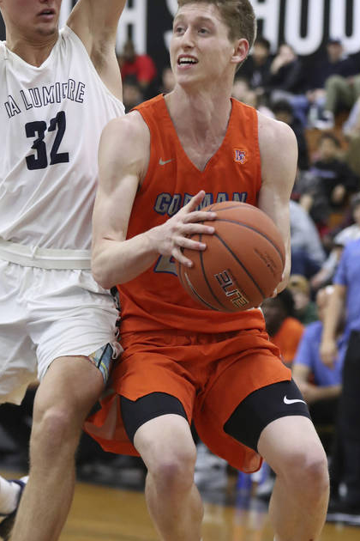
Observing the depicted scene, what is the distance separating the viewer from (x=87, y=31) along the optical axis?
416cm

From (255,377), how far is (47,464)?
2.22 feet

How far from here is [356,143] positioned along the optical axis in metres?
13.0

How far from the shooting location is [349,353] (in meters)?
7.73

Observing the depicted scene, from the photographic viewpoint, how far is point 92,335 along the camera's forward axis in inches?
145

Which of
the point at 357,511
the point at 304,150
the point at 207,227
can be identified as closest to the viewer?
the point at 207,227

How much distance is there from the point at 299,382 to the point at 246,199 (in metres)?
4.56

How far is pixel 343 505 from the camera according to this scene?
7.64 m

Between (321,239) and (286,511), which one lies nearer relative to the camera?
(286,511)

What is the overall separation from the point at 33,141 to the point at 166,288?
65 cm

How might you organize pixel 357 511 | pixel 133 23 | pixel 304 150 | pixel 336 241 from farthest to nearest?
pixel 133 23
pixel 304 150
pixel 336 241
pixel 357 511

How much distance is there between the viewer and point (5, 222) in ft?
12.9

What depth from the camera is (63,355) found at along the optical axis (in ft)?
11.8

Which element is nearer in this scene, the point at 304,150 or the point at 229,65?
the point at 229,65

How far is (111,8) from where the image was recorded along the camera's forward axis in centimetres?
411

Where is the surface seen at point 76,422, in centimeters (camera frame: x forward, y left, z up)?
(351, 30, -44)

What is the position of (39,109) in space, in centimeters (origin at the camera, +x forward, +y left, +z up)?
(392, 45, 52)

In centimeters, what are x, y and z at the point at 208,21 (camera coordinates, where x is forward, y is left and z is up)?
(370, -9, 75)

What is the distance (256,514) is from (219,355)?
3.75 m

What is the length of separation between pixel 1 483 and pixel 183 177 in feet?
4.56

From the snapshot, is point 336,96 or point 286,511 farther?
point 336,96

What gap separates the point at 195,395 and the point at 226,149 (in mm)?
759

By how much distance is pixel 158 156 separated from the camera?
3.68 meters
